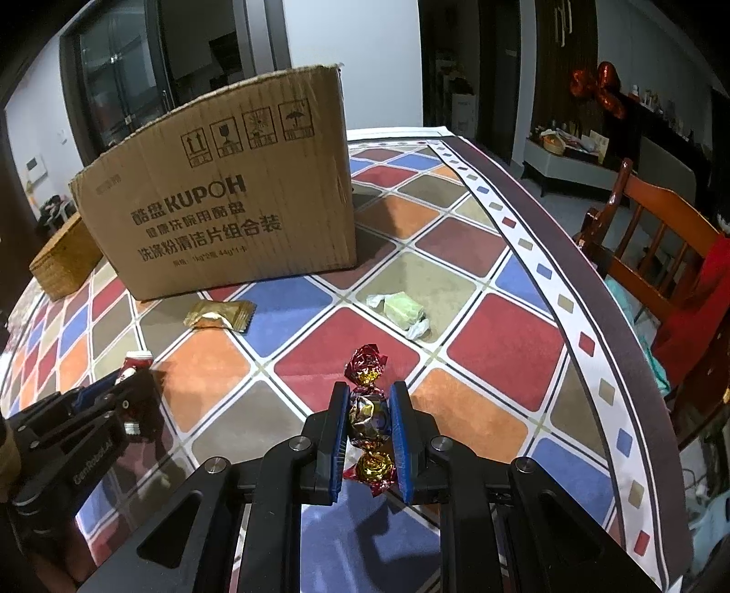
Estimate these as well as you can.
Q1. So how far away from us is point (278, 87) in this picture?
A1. About 105 millimeters

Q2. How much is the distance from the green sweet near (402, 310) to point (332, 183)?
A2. About 89 millimeters

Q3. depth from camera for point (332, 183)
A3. About 156 millimeters

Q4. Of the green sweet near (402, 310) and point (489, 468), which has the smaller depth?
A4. Point (489, 468)

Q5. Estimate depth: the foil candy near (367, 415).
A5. About 99 millimeters

